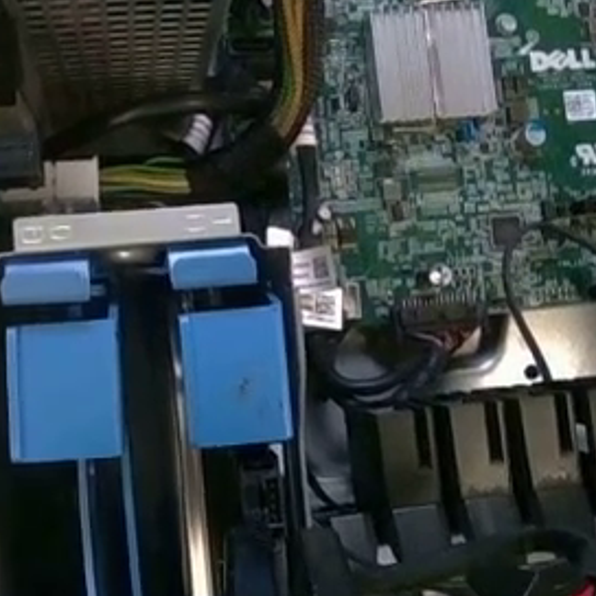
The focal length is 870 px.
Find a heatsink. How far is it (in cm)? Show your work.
Pixel: (432, 60)
Edges: (371, 68), (491, 56)
Span in the image = sqrt((491 - 371)^2 + (68 - 56)^2) = 121 px
Physical span: about 4.4 cm
Depth = focal length * physical span / span in the image = 870 * 4.4 / 121 = 31.6 cm
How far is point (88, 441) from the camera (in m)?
0.162
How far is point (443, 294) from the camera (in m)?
0.308
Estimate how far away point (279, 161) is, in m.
0.242
